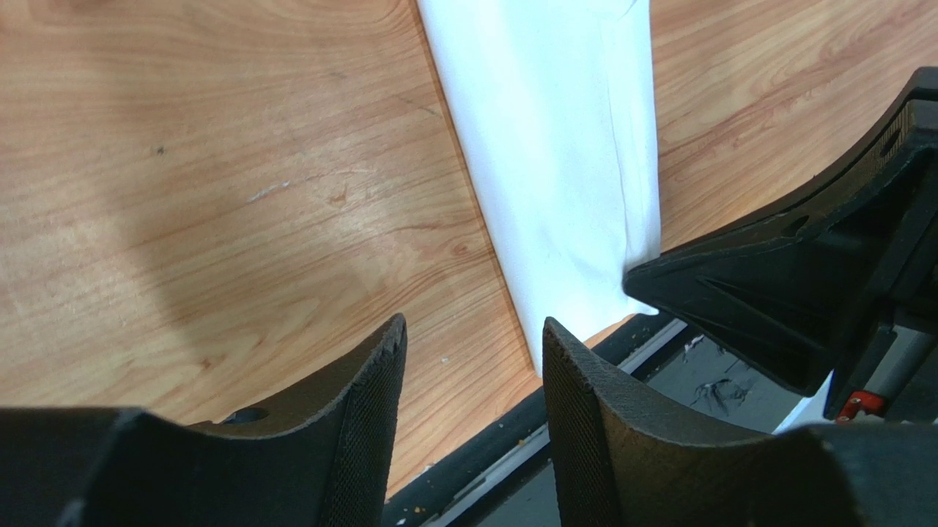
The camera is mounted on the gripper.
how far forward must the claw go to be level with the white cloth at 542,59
Approx. 8.5 centimeters.
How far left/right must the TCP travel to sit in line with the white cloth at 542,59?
It's 2.4 centimeters right.
